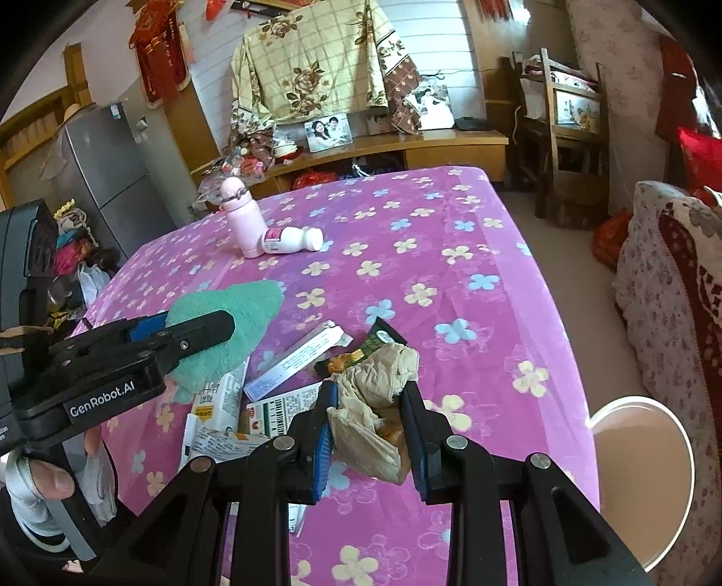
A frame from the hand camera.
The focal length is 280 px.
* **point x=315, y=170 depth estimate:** 55.4 inches
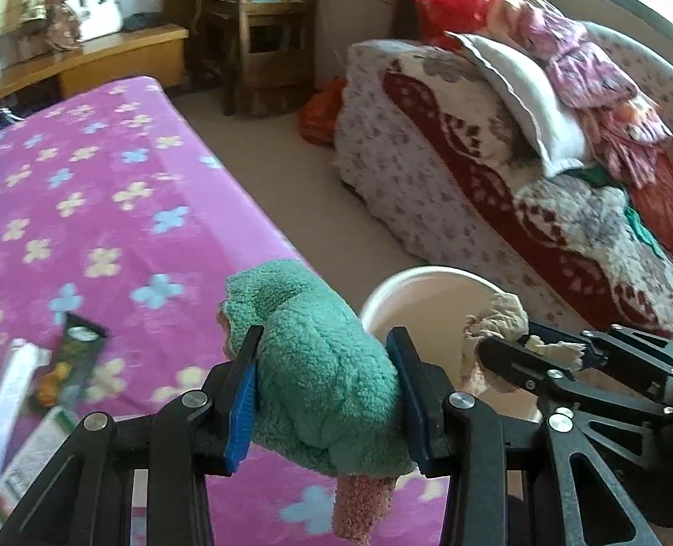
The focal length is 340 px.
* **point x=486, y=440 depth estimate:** 2.5 inches
